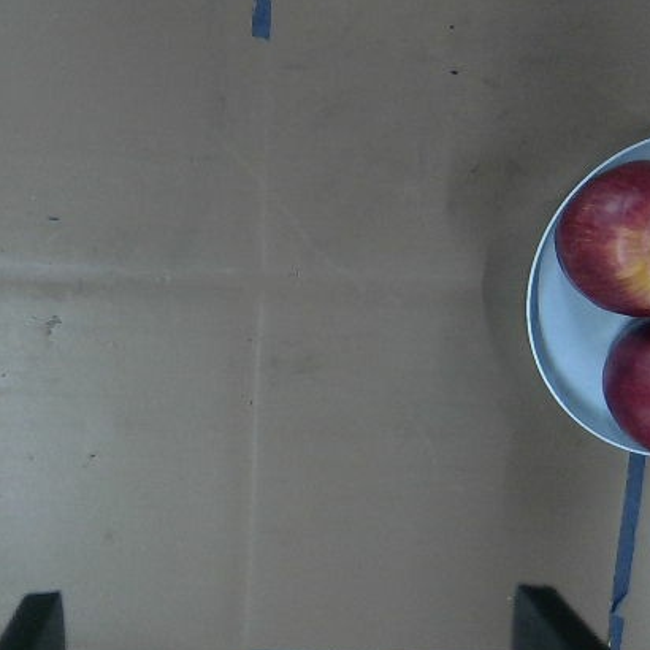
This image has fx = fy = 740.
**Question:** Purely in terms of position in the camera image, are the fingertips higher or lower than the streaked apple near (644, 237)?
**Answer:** Lower.

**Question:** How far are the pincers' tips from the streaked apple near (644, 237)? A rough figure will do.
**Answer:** 29 centimetres.

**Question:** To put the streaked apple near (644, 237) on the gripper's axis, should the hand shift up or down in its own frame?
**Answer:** Up.

